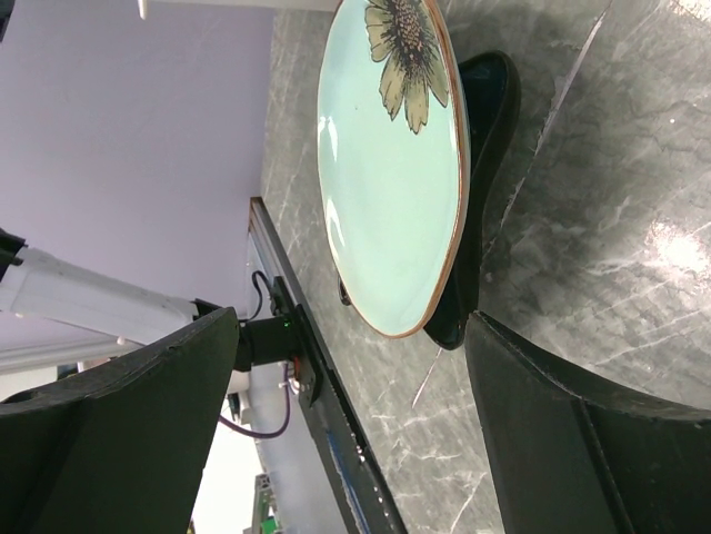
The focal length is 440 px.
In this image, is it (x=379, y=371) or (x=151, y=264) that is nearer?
(x=379, y=371)

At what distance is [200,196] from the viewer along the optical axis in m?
0.755

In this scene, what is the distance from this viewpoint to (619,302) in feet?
0.608

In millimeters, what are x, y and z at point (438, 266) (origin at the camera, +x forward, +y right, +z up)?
(191, 33, -1)

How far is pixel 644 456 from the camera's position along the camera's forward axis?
0.170ft

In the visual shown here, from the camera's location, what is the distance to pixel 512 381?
0.325 ft

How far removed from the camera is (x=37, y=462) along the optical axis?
60 mm

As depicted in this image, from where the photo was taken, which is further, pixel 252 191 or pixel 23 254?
pixel 252 191

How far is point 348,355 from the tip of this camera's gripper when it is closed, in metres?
0.325

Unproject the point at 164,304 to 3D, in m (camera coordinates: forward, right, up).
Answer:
(0.517, -0.236, -0.047)

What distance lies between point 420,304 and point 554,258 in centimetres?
7.0

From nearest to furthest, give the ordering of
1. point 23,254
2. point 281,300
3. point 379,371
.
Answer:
point 379,371 < point 23,254 < point 281,300

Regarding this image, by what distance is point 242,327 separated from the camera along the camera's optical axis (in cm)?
58.8

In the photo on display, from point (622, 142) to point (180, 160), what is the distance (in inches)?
26.38

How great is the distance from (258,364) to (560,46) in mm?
507

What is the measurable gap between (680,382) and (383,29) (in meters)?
0.218

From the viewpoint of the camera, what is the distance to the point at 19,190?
0.640m

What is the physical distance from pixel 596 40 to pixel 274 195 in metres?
0.539

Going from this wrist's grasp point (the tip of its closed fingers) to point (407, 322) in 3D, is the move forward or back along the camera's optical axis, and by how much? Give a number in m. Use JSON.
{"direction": "forward", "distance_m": 0.078}

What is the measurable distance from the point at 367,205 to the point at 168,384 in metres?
0.209

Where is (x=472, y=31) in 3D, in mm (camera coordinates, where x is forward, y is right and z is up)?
(249, 63, 134)

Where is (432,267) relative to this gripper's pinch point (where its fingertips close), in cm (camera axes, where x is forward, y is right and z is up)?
(5.2, 3.7, 1.7)

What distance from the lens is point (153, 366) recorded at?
93 millimetres

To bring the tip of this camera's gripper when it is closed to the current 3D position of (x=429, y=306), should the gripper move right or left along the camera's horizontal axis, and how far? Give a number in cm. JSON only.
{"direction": "right", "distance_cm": 3.6}

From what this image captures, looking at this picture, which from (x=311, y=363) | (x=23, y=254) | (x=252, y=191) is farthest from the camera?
(x=252, y=191)

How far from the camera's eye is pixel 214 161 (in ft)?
2.366

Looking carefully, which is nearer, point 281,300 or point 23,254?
point 23,254
